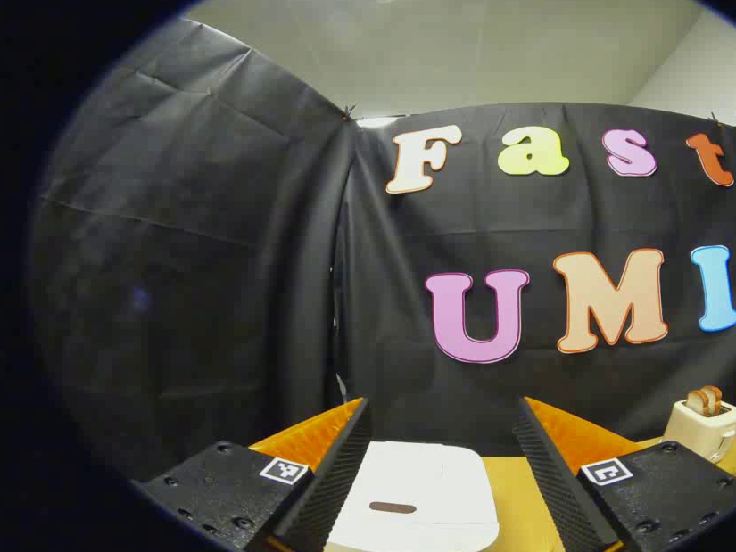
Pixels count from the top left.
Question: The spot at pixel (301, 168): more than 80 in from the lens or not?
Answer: no

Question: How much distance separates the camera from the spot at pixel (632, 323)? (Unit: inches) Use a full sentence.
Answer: Measured from the camera, the spot at pixel (632, 323) is 20.1 in away.

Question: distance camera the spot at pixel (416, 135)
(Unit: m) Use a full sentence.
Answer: Seen from the camera, the spot at pixel (416, 135) lies at a depth of 1.037 m.

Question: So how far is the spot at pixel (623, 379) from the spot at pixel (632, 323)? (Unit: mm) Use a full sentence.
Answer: The straight-line distance between the spot at pixel (623, 379) and the spot at pixel (632, 323) is 188 mm.

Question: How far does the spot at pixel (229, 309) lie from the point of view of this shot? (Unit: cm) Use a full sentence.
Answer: The spot at pixel (229, 309) lies at roughly 64.5 cm from the camera.

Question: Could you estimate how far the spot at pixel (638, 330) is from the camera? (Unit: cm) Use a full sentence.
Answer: From the lens, the spot at pixel (638, 330) is about 49.5 cm away.

